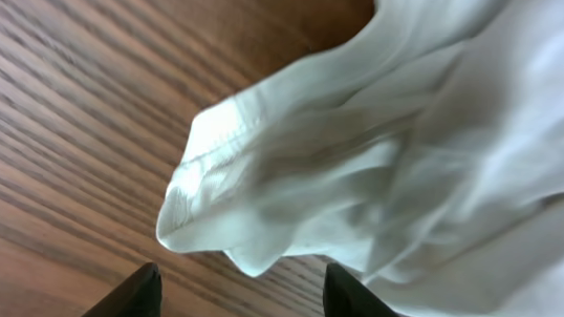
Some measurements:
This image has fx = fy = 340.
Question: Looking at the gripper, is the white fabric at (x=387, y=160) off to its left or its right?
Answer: right

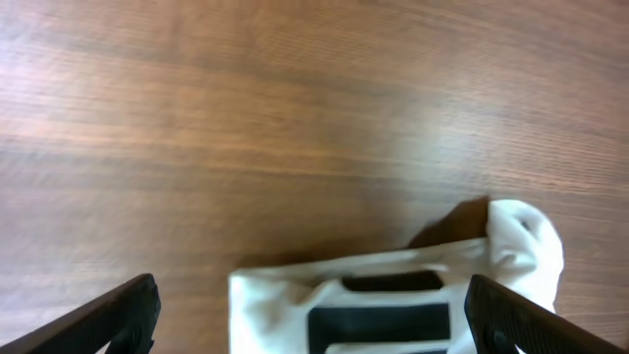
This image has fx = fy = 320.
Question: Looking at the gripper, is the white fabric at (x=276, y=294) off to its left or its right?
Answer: left

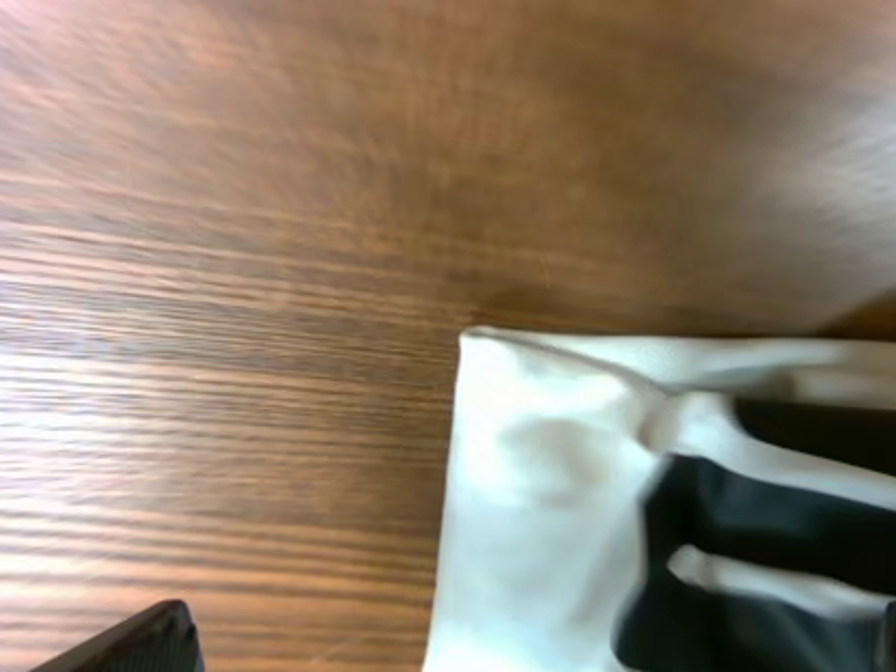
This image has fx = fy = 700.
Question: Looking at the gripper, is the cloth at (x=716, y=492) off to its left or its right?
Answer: right

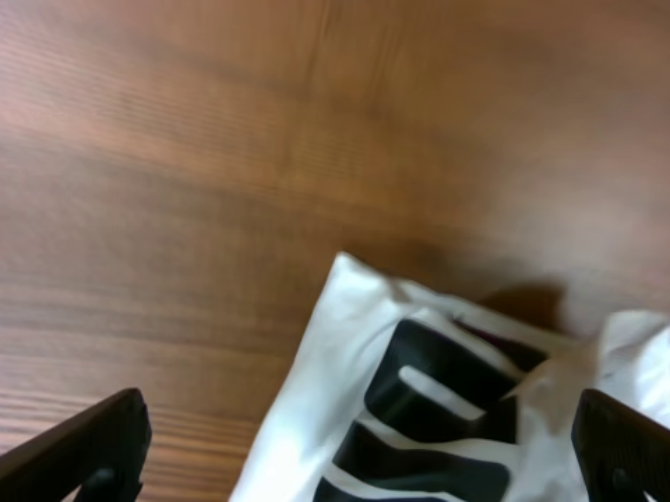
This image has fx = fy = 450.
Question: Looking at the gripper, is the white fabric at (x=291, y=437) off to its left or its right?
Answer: left

